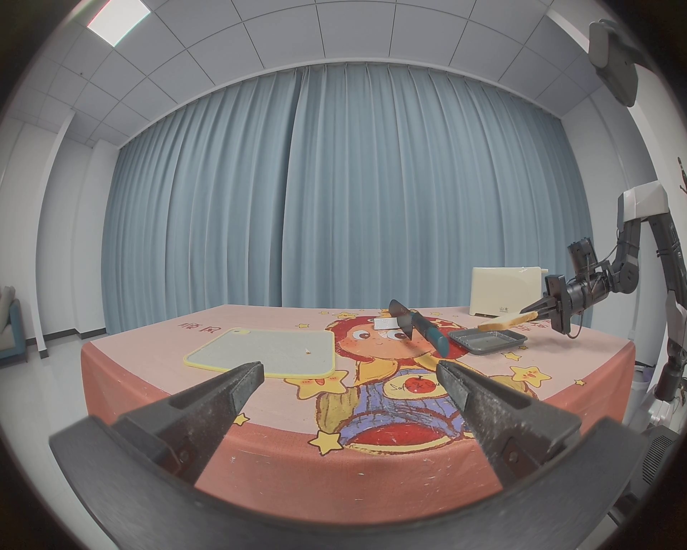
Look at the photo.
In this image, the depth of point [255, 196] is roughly 116 cm.
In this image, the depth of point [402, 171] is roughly 113 cm.
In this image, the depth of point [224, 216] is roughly 118 cm.
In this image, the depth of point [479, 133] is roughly 104 cm.
